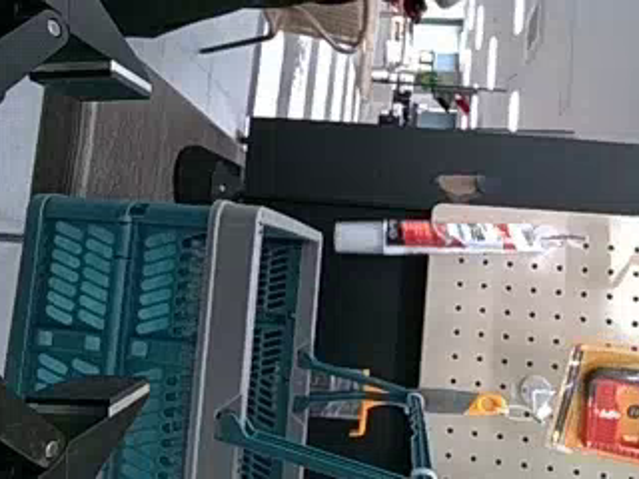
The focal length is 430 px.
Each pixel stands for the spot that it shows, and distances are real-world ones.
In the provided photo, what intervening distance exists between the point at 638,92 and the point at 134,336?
11.113 ft

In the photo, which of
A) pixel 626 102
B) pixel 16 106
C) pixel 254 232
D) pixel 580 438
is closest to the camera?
pixel 254 232

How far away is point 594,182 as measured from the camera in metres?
0.535

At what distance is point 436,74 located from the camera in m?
3.393

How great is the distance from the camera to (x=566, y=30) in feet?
9.131

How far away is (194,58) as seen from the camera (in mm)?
1690

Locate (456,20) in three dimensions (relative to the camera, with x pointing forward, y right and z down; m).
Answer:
(3.423, 1.115, -1.785)

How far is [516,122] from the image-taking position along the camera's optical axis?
278.6 centimetres

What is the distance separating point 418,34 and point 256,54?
1.899 meters

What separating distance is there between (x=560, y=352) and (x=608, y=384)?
10.2cm

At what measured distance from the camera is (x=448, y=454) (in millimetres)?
503

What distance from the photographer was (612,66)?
2.696 metres

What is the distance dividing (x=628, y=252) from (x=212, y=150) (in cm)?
51.6

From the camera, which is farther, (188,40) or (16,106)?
(188,40)

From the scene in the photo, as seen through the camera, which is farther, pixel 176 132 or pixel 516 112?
pixel 516 112

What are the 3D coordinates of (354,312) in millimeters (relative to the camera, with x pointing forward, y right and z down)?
(550, 45, 93)

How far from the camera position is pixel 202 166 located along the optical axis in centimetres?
51.3

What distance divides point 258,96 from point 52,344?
6.599 ft

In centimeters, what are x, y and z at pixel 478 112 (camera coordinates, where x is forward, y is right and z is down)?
(302.7, 114.4, -91.5)

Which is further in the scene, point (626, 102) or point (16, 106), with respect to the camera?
point (626, 102)

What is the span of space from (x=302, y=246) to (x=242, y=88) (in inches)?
73.06

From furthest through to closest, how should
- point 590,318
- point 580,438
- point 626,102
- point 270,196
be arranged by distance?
point 626,102, point 270,196, point 590,318, point 580,438

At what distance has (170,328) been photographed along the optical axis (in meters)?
0.268
